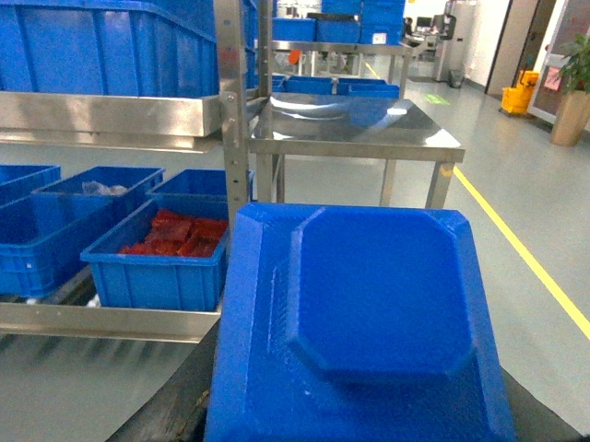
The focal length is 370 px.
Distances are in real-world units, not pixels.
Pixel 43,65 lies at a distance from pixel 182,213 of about 28.8 in.
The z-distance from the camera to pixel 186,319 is 39.3 in.
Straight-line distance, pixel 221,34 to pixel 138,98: 8.4 in.
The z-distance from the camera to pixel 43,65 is 26.8 in.
